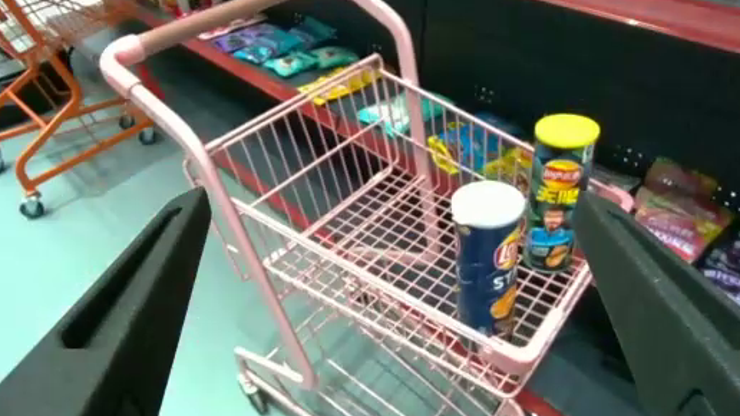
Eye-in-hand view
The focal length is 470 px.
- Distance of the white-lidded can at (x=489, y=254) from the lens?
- About 0.45 metres from the camera.
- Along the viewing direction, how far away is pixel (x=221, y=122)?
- Close to 2.08 metres.
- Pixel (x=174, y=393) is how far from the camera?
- Around 1.17 metres.
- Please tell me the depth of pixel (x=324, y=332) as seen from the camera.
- Roughly 1.27 metres.
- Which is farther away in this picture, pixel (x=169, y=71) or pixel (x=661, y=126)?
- The more distant is pixel (x=169, y=71).
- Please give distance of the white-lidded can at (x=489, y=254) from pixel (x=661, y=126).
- They're about 0.67 metres apart.
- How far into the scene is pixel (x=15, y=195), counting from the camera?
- Its depth is about 1.84 metres.
